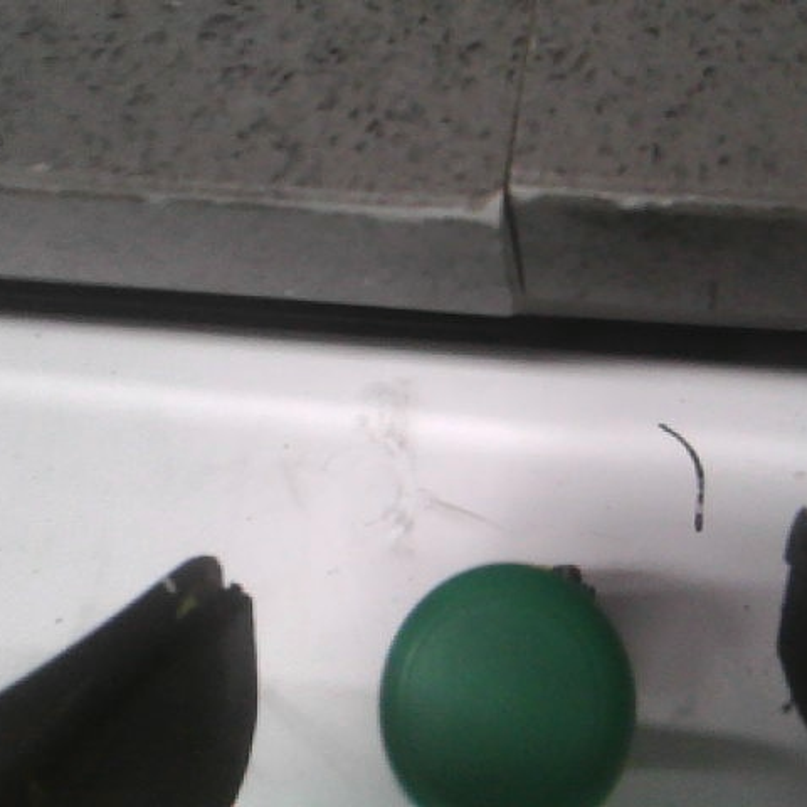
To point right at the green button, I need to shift 0.1cm left and 1.4cm down.
